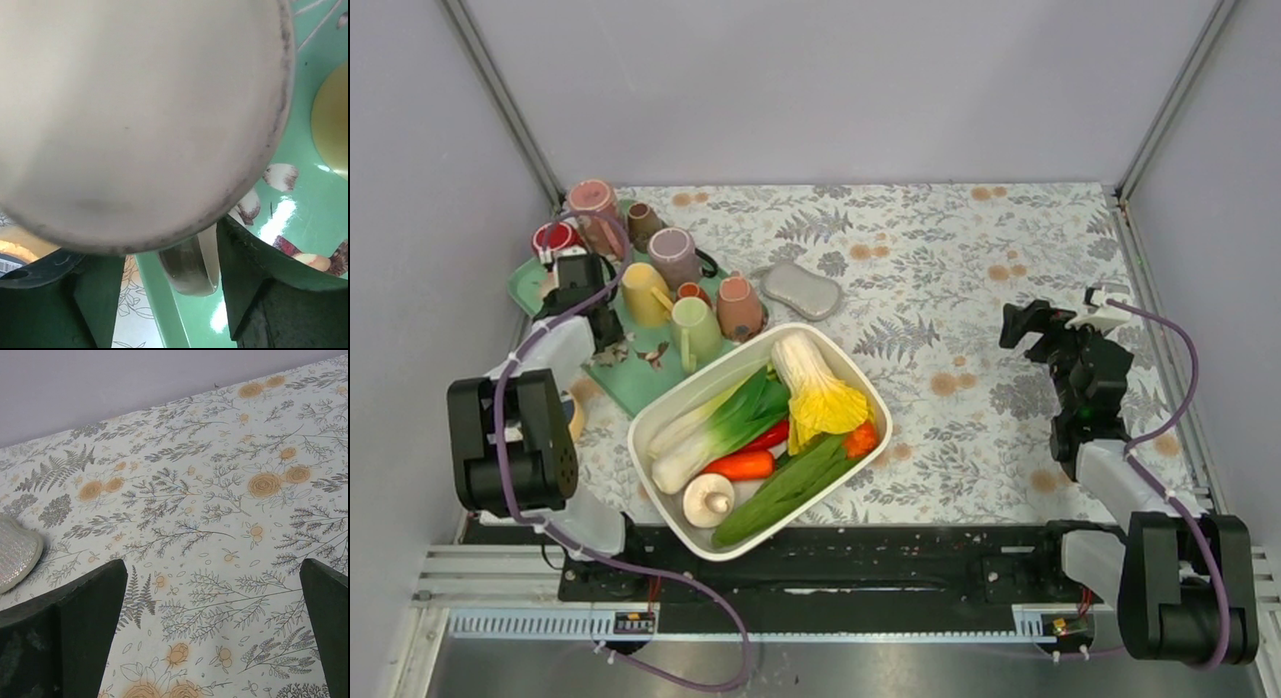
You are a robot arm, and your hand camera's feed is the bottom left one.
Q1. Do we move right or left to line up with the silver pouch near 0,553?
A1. Left!

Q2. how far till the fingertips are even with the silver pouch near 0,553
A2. I'd say 0.160 metres.

